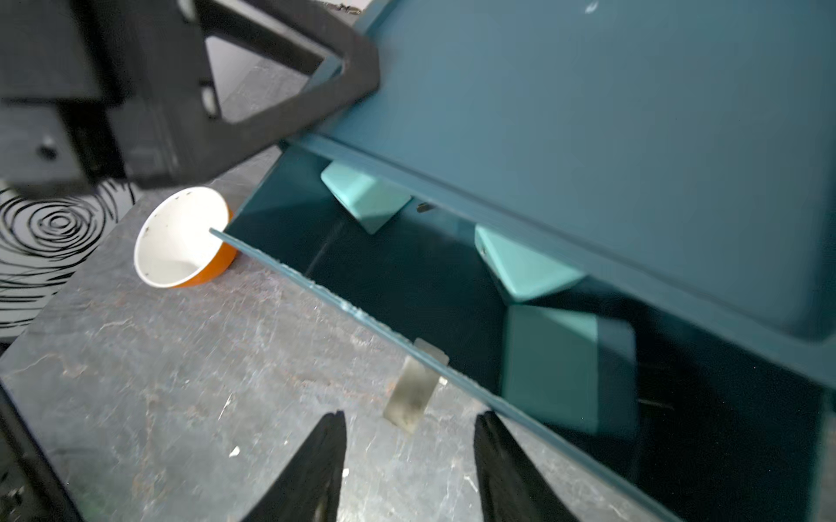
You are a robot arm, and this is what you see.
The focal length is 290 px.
(1) In a straight line, how far is the small orange bowl at (181,256) from the fingertips?
1. 0.401 m
2. 0.737 m
Solution: 1
